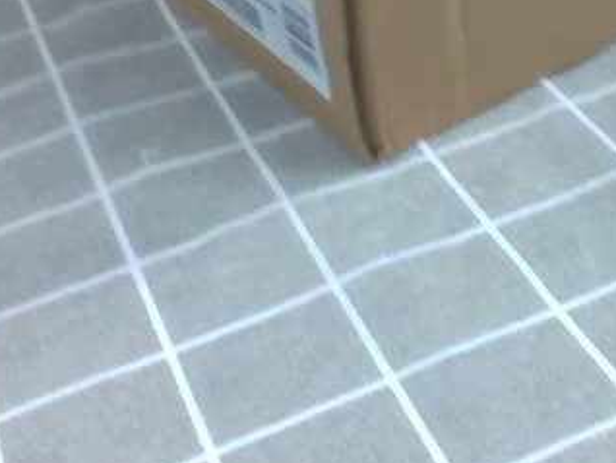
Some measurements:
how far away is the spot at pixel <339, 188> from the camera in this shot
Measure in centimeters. Approximately 35.1 cm.
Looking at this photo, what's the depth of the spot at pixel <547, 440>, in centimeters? 27.1 cm.
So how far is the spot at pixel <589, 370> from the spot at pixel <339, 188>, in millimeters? I'd say 101 mm.
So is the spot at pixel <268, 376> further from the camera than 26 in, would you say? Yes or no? no
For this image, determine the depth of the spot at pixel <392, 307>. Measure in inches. Its depth is about 12.3 in.
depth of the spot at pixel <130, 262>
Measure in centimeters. Close to 34.2 cm.
